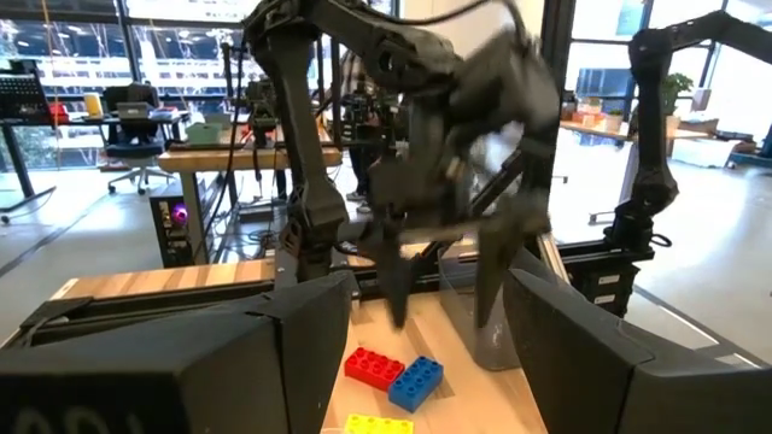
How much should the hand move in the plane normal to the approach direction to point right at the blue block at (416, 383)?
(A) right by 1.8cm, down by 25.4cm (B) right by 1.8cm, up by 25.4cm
A
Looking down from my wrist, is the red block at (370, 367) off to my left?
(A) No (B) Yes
B
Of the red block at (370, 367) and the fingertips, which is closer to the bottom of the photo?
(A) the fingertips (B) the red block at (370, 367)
B
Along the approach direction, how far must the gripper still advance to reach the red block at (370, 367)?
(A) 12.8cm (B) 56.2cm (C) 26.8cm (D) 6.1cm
C
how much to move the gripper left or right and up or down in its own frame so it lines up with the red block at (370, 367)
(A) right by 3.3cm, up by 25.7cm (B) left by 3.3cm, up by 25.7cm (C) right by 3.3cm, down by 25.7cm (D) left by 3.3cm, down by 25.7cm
D
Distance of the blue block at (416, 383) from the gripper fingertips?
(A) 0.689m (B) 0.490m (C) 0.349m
C
